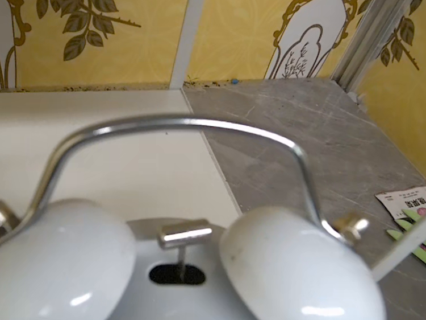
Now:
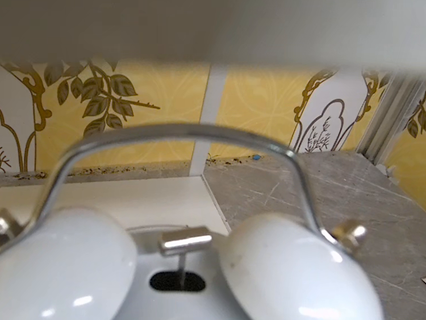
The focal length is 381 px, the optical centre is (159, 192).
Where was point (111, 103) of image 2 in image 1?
[92, 19]
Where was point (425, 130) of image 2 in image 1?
[396, 59]
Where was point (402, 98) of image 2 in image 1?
[378, 25]
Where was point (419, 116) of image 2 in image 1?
[392, 45]
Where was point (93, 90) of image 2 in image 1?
[73, 4]
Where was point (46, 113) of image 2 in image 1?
[26, 27]
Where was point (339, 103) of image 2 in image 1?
[318, 28]
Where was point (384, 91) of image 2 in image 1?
[362, 18]
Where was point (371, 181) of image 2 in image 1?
[341, 108]
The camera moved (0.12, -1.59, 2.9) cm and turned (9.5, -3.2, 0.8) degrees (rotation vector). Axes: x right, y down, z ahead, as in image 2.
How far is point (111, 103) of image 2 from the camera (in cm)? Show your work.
Same point in image 1: (92, 19)
Lens distortion: small, but non-square pixels can throw off triangulation
Depth by eye: about 52.8 cm
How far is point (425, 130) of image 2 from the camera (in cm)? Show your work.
Same point in image 1: (396, 59)
Lens distortion: small, but non-square pixels can throw off triangulation
Depth by eye: about 65.0 cm
